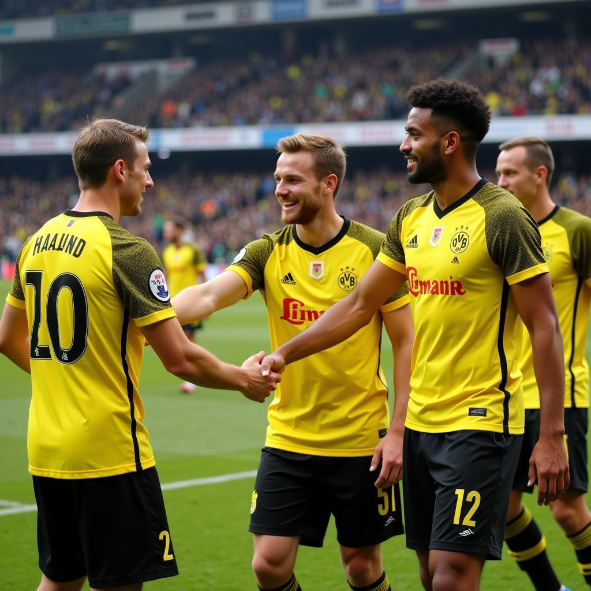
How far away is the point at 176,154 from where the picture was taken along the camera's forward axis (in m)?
47.8

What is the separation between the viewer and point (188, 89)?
48.0 meters

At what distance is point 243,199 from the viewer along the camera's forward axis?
42938 mm

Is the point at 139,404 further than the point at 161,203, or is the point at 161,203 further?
the point at 161,203

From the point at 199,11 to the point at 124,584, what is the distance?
155 ft

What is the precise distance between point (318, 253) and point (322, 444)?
91 cm

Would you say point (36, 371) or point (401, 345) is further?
point (401, 345)

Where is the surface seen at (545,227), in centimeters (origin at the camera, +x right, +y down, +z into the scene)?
(141, -38, 537)

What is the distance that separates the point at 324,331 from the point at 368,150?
39.5 m

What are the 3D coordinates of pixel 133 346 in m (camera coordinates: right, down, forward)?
(-0.63, 0.20, 3.66)

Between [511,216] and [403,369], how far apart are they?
951 mm

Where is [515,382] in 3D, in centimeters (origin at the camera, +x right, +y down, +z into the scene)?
(89, 35, 383)

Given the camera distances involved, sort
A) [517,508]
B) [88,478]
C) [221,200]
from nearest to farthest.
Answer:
[88,478]
[517,508]
[221,200]

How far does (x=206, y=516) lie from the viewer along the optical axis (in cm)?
684

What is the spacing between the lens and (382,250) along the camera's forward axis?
425 cm

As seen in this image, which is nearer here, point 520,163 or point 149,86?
point 520,163

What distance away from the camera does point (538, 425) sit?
493 centimetres

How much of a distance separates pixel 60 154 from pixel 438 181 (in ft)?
156

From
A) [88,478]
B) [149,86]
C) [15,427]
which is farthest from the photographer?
[149,86]

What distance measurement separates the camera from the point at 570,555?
5938mm

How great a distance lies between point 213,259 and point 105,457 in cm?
3439

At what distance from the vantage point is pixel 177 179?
153ft

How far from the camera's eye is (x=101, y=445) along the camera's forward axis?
11.7 feet
